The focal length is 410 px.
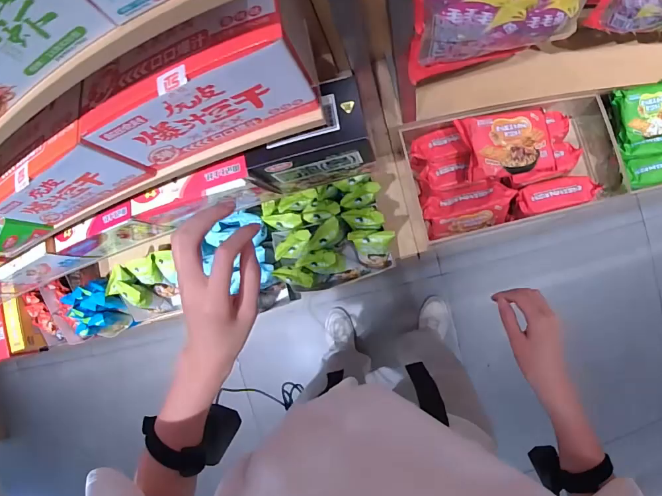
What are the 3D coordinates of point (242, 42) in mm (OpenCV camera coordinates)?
(-73, -150, 272)

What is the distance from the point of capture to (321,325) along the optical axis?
1447 mm

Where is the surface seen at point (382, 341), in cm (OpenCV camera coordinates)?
(17.1, 32.0, 136.9)

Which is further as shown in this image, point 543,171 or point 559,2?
point 543,171

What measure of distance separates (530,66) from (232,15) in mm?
581

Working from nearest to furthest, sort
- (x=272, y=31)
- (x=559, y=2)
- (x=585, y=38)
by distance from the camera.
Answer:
(x=272, y=31) → (x=559, y=2) → (x=585, y=38)

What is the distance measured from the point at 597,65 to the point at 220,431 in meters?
0.853

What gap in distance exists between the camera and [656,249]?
122.6cm

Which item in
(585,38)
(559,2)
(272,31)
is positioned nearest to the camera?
(272,31)

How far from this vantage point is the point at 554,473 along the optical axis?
0.360 m

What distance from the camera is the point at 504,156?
61.1cm

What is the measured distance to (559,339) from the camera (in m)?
0.385

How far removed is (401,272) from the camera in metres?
1.417

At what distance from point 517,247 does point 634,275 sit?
50.8 cm

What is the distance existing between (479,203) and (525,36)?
338mm

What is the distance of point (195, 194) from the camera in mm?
519

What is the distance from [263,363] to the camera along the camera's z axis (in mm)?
1506

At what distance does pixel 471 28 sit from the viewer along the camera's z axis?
1.207 feet

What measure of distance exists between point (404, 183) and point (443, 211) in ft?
0.501

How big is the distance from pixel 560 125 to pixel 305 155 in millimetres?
511

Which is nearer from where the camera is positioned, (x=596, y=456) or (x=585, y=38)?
(x=596, y=456)

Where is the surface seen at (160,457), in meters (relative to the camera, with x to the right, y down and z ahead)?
(-0.173, 0.192, 0.327)
